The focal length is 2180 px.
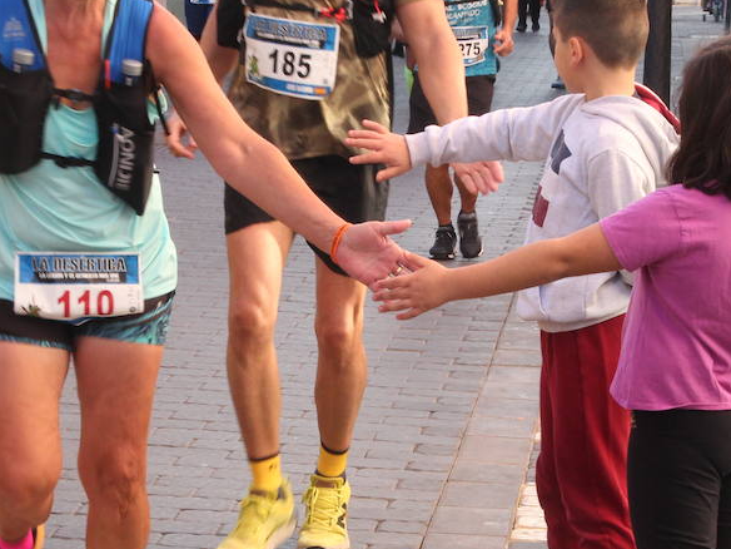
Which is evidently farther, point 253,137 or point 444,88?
point 444,88

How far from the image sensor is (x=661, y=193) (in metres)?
3.97

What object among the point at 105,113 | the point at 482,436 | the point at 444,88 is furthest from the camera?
the point at 482,436

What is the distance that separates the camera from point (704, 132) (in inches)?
155

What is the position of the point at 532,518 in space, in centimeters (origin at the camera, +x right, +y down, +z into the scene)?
(49, 71, 638)

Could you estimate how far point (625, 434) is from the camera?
477cm

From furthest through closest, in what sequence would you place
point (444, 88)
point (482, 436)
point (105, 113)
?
point (482, 436)
point (444, 88)
point (105, 113)

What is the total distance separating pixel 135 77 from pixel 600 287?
3.55 feet

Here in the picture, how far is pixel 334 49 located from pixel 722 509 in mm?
2195

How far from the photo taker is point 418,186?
15023 mm

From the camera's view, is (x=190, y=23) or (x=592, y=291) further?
(x=190, y=23)

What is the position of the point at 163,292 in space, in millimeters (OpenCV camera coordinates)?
(-427, 38, 4607)

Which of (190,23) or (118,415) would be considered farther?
(190,23)

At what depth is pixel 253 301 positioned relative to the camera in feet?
18.8

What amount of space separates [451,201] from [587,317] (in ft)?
22.1

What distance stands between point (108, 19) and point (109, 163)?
0.96 ft

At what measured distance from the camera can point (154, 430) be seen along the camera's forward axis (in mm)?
7315

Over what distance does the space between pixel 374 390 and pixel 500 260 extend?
166 inches

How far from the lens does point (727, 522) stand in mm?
4048

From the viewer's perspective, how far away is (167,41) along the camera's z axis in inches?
174

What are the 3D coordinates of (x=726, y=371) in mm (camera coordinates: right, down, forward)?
(658, 177, 3990)

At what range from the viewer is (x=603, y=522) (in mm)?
4726

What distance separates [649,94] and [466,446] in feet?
8.95
